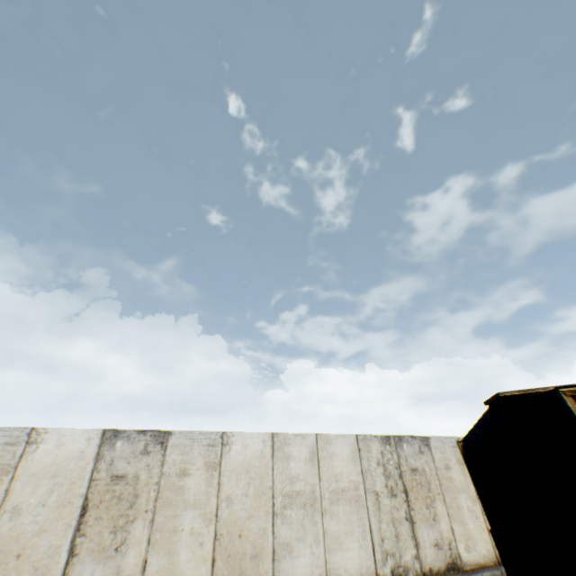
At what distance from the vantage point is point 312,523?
21.1 feet

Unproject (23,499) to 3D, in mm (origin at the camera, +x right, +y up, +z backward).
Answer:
(-4668, -3746, -5090)

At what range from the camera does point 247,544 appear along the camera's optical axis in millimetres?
5848

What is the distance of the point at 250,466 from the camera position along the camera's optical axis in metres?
6.60

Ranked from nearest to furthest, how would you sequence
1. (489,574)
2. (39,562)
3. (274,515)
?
1. (39,562)
2. (274,515)
3. (489,574)

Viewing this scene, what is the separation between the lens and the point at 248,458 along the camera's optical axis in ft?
21.9

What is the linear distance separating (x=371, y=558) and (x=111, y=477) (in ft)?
19.4

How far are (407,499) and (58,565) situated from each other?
24.5 feet

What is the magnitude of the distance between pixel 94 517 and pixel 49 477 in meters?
1.13

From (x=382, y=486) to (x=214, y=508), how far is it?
13.9 ft

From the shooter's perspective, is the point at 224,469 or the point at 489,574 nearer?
the point at 224,469

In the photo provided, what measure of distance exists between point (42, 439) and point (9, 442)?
1.66ft

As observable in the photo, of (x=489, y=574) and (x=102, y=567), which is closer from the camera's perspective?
(x=102, y=567)

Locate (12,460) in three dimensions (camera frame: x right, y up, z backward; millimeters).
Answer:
(-5077, -3172, -5301)

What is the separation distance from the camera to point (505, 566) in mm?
4695

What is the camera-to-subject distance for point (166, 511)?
5.68 meters

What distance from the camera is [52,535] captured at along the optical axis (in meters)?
4.99

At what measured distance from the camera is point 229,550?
5.70 m

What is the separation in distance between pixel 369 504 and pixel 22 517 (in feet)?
23.1

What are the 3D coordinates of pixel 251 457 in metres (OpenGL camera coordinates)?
(-0.85, -3.95, -6.71)

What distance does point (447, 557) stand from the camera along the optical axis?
23.2 feet

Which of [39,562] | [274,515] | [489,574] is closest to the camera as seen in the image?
[39,562]

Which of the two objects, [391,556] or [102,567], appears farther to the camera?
[391,556]
